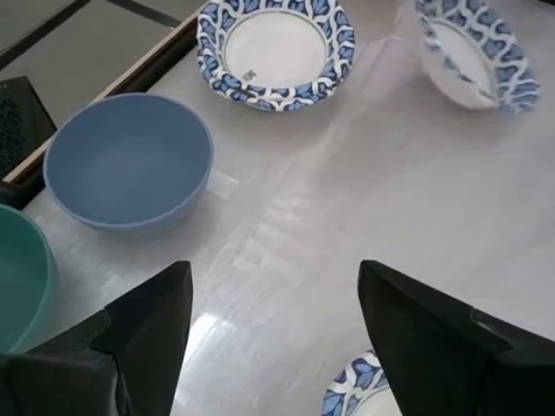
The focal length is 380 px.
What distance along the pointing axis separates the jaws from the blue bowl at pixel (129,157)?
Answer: 12.2 inches from the fingertips.
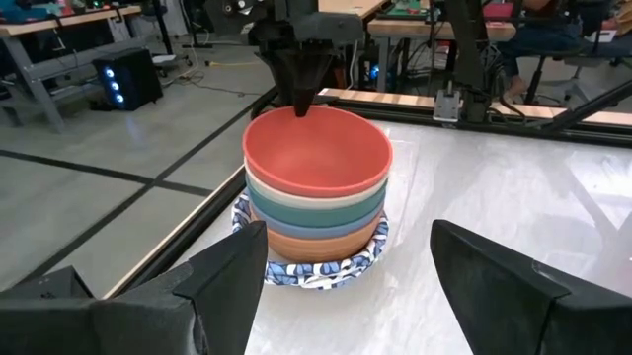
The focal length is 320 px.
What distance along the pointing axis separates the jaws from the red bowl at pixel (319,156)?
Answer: 11.1 inches from the fingertips.
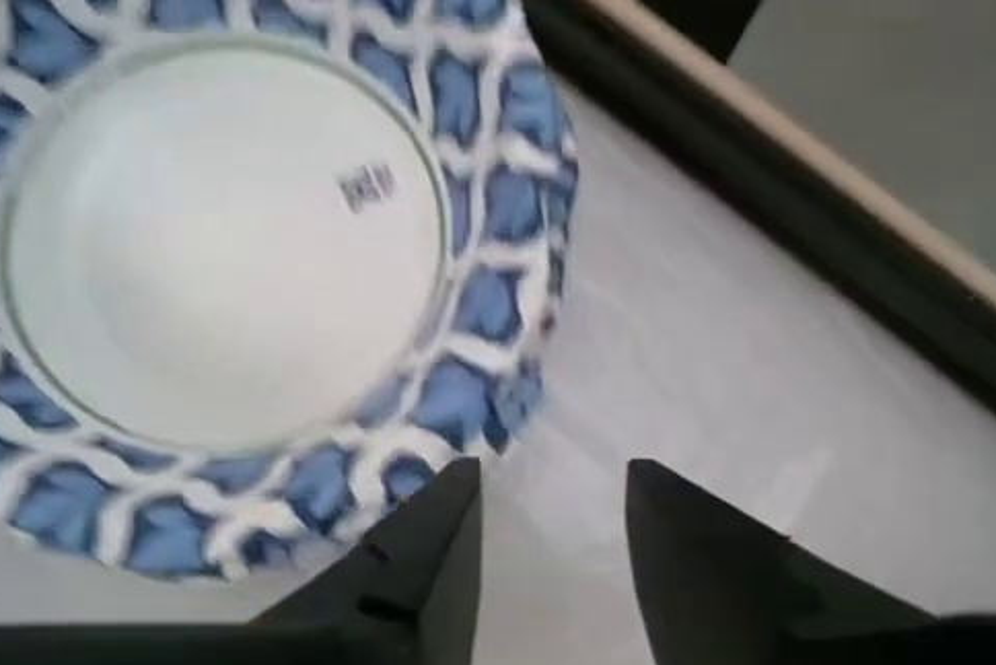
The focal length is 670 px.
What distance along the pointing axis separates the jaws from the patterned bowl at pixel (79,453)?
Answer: 1.5 inches from the fingertips.
